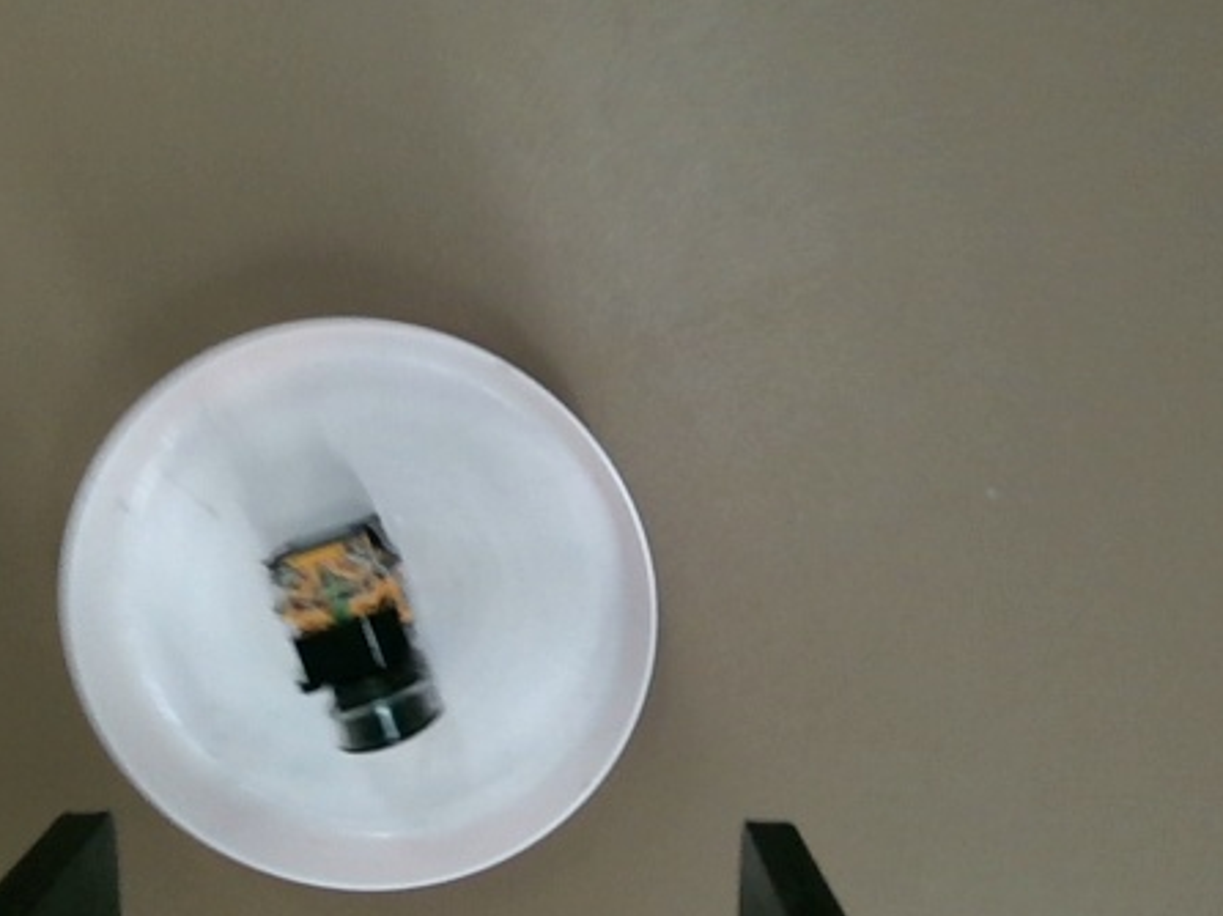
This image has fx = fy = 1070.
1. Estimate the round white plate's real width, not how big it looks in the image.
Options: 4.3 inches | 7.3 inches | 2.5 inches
7.3 inches
